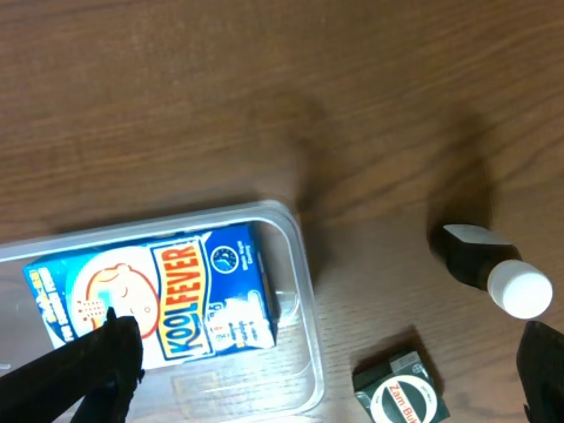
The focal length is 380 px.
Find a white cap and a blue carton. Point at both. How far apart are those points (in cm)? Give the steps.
White cap: at (518, 287), depth ~ 21.7 cm
Blue carton: at (182, 280), depth ~ 29.4 cm
Offset in the image plane ~ 22.2 cm
Depth offset = 29.4 - 21.7 = 7.7 cm
Total distance = sqrt(offset in the image plane**2 + depth offset**2) = sqrt(22.2**2 + 7.7**2) = 23.5 cm
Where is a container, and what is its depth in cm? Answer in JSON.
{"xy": [263, 383], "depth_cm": 34.8}
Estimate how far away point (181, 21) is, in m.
0.289
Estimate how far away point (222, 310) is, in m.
0.299
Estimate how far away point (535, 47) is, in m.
0.299
